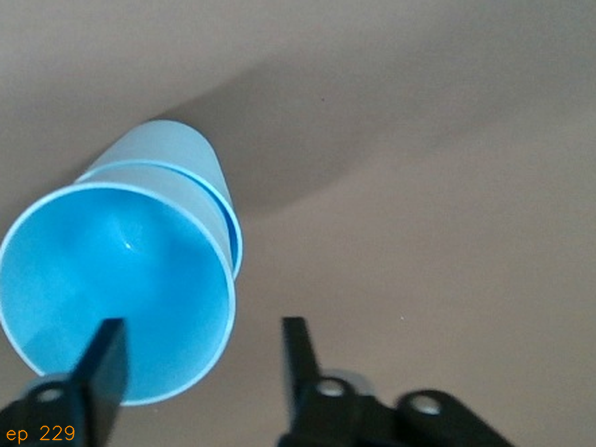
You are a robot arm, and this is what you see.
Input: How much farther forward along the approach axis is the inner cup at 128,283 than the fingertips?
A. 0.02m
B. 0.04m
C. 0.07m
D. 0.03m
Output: C. 0.07m
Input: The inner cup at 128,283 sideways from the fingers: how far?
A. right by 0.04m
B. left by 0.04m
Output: B. left by 0.04m
